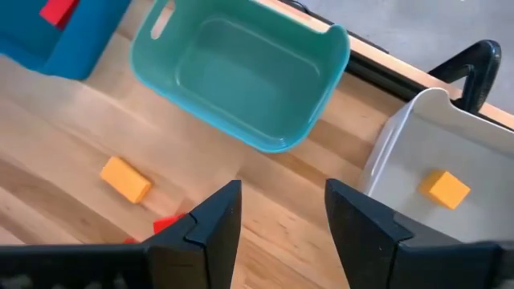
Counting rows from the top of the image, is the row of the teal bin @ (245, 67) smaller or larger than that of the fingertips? smaller
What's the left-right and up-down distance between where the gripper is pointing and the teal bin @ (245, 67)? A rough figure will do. left: 3 centimeters, up: 3 centimeters
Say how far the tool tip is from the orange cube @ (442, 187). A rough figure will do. ~25 centimeters
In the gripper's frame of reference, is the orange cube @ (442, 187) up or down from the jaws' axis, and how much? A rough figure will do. down: 9 centimeters
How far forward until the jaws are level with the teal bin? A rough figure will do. ~26 centimeters
